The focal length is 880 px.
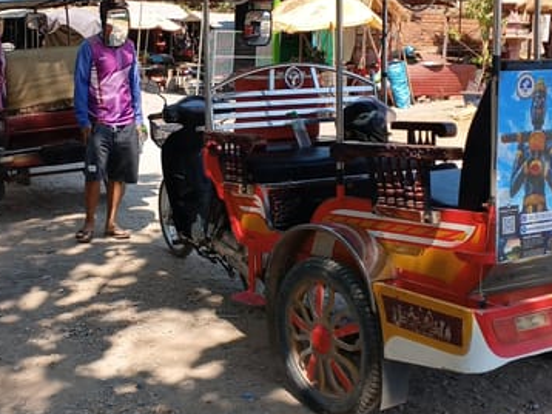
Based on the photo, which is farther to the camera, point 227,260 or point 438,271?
point 227,260

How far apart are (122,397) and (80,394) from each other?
21 centimetres

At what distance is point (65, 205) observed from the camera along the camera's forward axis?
873cm

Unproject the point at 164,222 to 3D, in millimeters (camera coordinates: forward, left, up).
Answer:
(6750, 861, -117)

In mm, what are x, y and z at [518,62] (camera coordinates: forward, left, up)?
(3312, -881, 534)

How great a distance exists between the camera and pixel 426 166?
364cm

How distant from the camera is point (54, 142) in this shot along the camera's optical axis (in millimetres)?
8323

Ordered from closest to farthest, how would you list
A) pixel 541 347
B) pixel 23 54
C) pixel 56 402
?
pixel 541 347
pixel 56 402
pixel 23 54

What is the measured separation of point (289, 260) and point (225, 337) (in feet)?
3.16

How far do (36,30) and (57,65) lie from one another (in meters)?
2.81

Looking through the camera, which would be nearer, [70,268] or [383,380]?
[383,380]

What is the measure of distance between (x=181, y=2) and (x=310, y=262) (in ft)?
7.91

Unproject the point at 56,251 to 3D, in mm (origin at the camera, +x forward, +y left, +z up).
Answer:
(6893, 1739, -356)

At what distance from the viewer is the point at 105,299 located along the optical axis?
575cm

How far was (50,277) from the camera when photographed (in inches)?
243

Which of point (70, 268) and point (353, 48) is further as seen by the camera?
point (353, 48)

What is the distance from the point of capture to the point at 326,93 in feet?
19.9

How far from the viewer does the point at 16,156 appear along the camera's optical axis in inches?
317

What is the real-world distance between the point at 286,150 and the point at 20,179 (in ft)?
13.2

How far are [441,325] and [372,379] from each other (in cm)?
47

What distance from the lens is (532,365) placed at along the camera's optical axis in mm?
4729

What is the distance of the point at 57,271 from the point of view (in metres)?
6.32

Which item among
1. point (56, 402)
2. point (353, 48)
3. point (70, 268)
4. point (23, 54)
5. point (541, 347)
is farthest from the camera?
point (353, 48)
